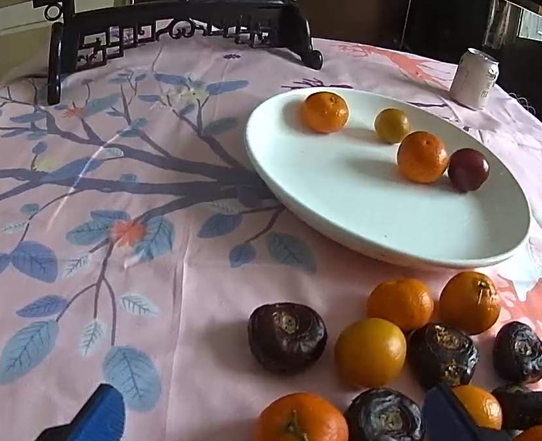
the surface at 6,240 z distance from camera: 24.1 cm
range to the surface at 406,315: 20.3 cm
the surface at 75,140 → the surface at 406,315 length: 32.8 cm
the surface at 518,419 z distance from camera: 15.7 cm
